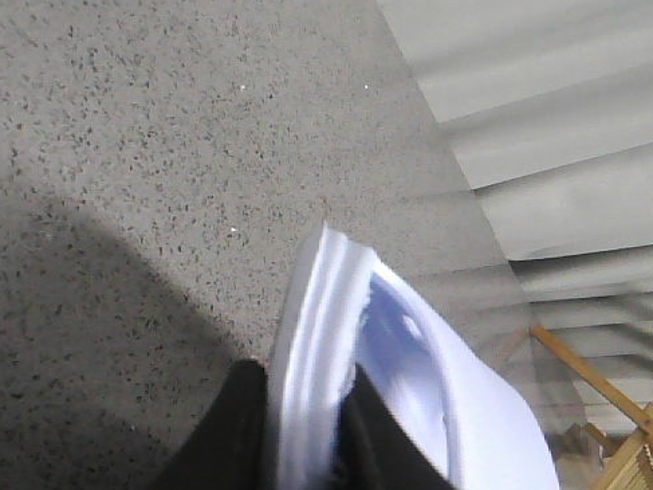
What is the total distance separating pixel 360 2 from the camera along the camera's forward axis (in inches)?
20.82

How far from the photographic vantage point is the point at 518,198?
81.1 centimetres

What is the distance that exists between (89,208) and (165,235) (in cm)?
4.1

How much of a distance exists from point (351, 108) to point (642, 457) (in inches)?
25.81

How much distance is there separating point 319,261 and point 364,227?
36.3 cm

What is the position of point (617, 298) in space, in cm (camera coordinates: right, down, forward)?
(43.4, 7.9, 101.8)

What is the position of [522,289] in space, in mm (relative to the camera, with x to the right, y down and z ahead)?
(279, 63, 964)

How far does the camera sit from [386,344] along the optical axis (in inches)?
5.58

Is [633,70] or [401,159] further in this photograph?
[633,70]

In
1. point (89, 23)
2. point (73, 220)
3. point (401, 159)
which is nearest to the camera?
point (73, 220)

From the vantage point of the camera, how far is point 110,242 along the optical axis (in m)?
0.242

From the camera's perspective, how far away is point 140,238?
256 mm

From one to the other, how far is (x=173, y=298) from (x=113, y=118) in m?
0.075

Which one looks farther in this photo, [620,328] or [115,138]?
[620,328]

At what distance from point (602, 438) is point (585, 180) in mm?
783

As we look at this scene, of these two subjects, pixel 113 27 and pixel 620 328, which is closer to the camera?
pixel 113 27

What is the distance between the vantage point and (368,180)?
19.12 inches

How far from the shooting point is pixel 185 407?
26.6 centimetres

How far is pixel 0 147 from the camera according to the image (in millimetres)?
205

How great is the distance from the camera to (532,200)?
81.1cm

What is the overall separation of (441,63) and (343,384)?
57.3cm

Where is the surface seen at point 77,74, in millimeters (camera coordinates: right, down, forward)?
(-92, -63, 238)

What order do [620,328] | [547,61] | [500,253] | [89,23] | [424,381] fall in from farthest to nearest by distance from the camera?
[620,328]
[500,253]
[547,61]
[89,23]
[424,381]
